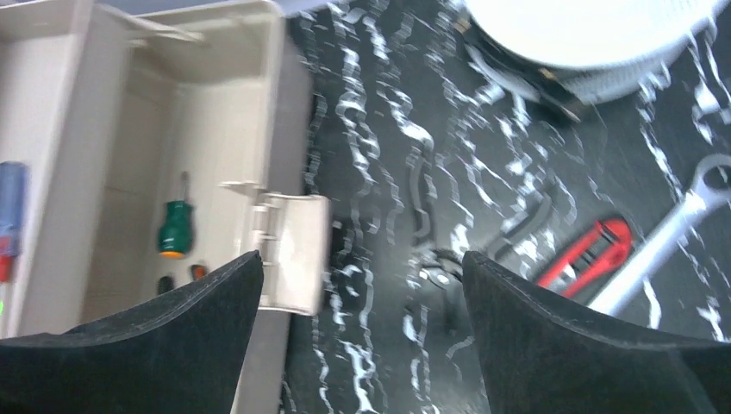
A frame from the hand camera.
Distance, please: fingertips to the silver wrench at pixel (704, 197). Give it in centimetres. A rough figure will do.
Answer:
~31 cm
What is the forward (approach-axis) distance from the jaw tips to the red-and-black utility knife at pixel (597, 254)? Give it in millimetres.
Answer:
~84 mm
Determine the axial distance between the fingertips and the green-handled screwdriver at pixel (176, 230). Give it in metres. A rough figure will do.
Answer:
~0.16 m
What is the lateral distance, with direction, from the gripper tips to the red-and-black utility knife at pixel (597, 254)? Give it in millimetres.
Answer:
right 193 mm
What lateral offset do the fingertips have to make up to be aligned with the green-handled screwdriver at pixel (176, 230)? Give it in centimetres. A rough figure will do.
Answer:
left 20 cm
